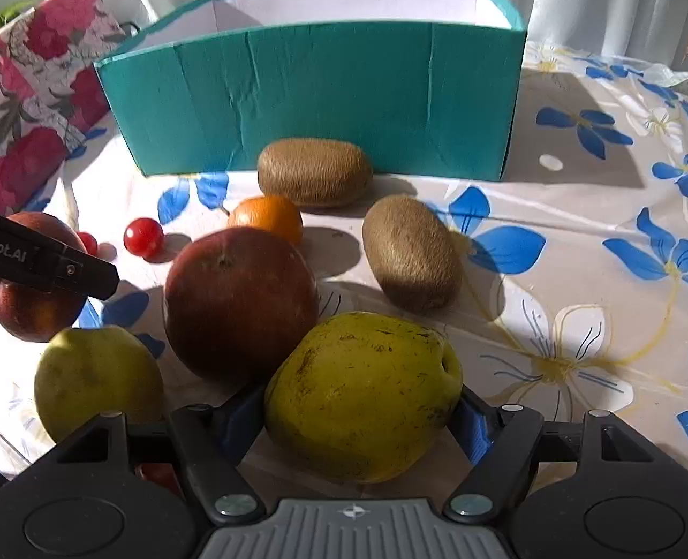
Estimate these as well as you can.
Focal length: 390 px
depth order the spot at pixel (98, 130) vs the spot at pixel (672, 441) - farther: The spot at pixel (98, 130)
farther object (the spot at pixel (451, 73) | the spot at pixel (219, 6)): The spot at pixel (219, 6)
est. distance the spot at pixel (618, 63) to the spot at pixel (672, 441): 52.6 centimeters
